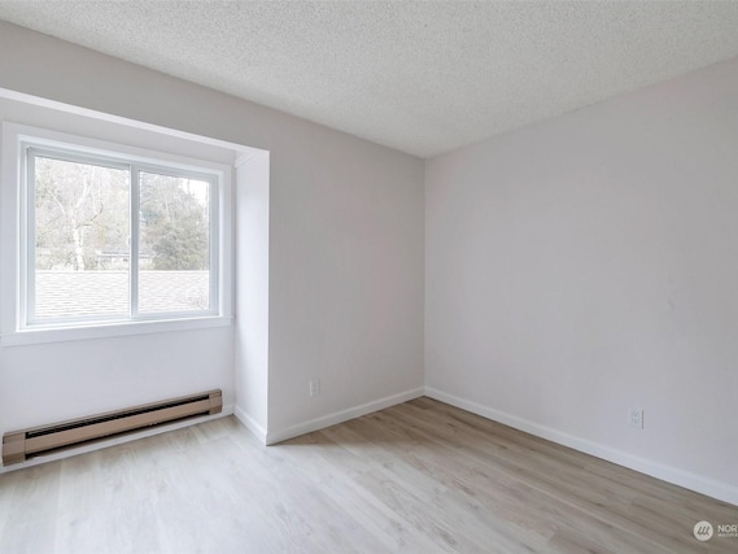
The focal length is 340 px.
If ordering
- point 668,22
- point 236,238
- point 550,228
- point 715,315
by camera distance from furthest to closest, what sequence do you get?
1. point 236,238
2. point 550,228
3. point 715,315
4. point 668,22

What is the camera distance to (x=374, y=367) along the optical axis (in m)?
3.23

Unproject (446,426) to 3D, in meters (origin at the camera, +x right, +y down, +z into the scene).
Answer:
(0.66, 1.27, 2.87)

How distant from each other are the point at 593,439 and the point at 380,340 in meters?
1.81

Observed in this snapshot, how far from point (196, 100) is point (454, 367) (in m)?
3.05

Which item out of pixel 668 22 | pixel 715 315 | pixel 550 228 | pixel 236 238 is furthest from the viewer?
pixel 236 238

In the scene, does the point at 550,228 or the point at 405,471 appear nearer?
the point at 405,471

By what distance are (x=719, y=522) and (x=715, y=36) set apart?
249cm

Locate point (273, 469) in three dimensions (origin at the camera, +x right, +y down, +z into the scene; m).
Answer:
(-0.63, 1.27, 2.26)

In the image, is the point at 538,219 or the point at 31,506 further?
the point at 538,219

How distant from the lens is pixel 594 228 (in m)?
2.40

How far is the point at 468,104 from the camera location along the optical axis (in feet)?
7.97

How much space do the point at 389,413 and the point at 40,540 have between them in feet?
7.60

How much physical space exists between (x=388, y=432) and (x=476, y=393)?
0.94 metres

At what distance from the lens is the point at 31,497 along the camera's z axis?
195cm

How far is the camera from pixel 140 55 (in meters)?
1.96

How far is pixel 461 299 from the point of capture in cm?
329

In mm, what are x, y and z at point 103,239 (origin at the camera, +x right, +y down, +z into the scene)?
(-2036, -287, 2649)

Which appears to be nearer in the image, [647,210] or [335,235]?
[647,210]

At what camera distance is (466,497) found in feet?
6.39

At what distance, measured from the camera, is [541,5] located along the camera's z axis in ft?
4.98

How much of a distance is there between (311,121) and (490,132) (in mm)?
1527

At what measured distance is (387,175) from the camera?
331 centimetres
